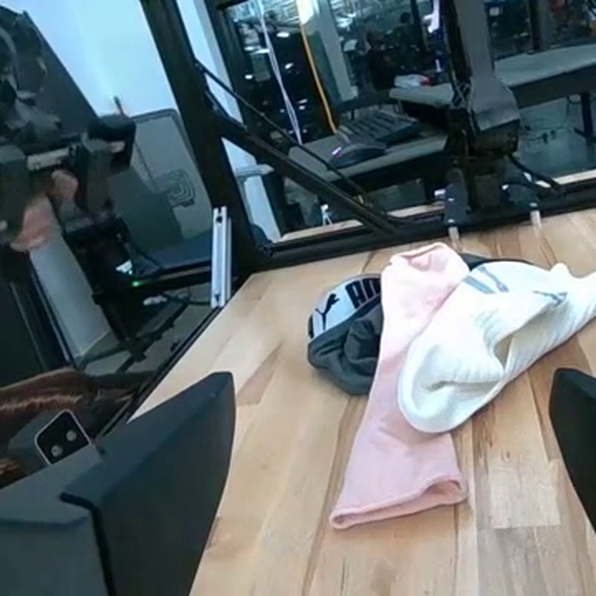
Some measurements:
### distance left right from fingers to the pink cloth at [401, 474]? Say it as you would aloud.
Two centimetres to the right

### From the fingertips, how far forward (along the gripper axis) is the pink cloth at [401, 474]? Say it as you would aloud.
Eighteen centimetres

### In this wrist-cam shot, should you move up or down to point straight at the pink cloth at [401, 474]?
Down

